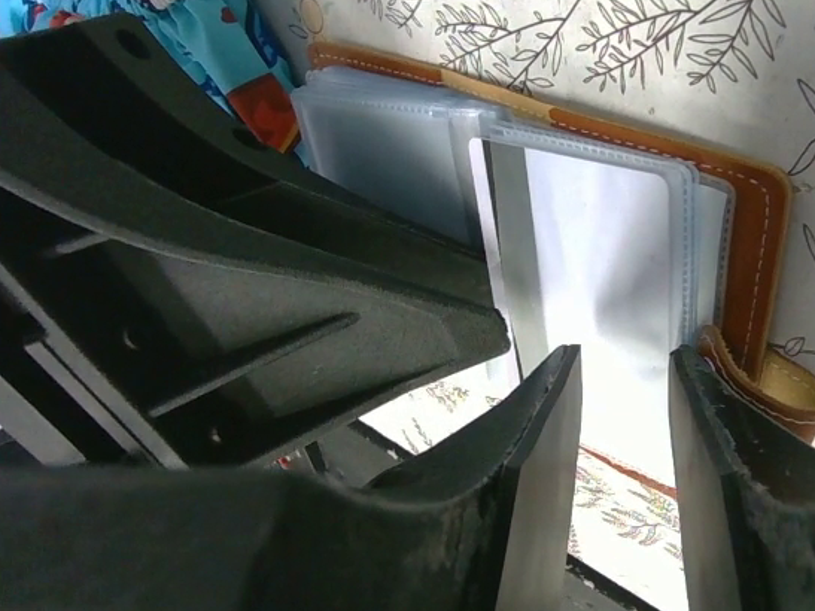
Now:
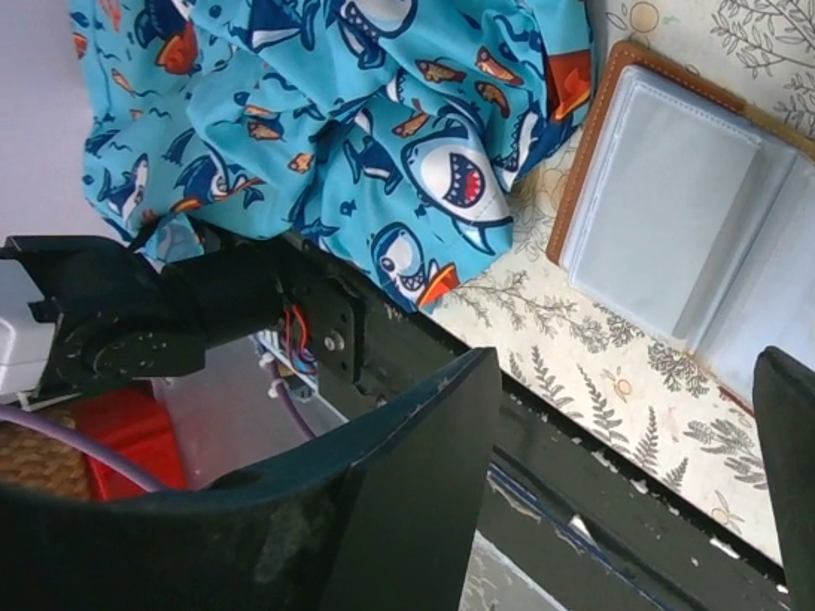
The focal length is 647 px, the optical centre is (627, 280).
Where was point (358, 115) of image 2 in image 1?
hidden
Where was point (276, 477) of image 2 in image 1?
on the gripper
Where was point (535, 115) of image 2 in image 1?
hidden
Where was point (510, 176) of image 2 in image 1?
hidden
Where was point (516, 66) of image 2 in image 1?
hidden
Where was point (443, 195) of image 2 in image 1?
hidden
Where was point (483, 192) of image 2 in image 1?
hidden
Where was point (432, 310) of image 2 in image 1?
hidden
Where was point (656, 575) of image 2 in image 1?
out of view
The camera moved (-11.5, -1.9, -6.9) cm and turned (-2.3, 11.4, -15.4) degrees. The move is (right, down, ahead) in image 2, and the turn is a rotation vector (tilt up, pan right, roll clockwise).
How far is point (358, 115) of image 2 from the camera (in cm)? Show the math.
Same point in image 1: hidden, so can't triangulate
Depth by eye ~ 29.5 cm
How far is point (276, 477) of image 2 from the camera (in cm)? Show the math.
Same point in image 1: it moves with the camera, so can't triangulate
Depth by eye ~ 7.5 cm
